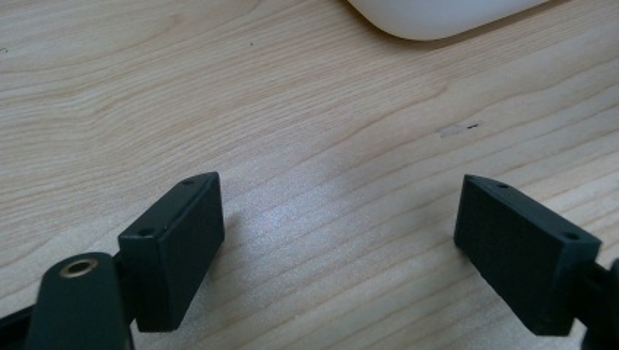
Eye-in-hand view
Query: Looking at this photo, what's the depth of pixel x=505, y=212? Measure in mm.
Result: Around 71 mm.
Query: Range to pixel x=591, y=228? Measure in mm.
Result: Around 105 mm.
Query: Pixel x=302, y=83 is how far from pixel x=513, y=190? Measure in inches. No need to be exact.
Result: Around 4 in.
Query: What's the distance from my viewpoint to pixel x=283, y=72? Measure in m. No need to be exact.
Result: Around 0.14 m.
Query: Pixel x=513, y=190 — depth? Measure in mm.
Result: Around 78 mm.
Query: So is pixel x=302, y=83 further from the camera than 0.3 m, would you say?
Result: No.
